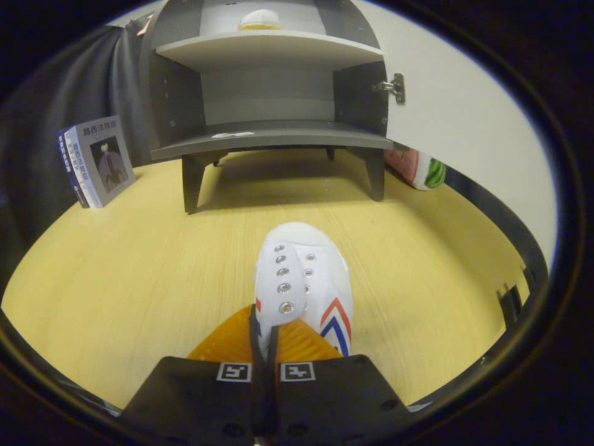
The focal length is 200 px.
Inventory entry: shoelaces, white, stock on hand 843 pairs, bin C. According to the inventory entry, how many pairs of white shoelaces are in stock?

There are 843 pairs of white shoelaces in stock.

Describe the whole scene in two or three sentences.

A gripper with orange fingers is at a white sneaker on a light wood-coloured surface. Behind the shoe stands a small grey cabinet on legs with its pale door open. A book-like item stands to the left, and a red, white and green object is partly hidden behind the door on the right.

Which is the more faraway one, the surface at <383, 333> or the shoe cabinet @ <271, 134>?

I think the shoe cabinet @ <271, 134>.

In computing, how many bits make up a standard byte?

Eight bits

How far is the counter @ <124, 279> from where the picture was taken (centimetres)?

About 17.8 centimetres.

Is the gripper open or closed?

Mostly closed, around the shoe

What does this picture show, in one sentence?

It shows a robot gripper at a white shoe with red and blue stripes, in front of an open grey cabinet.

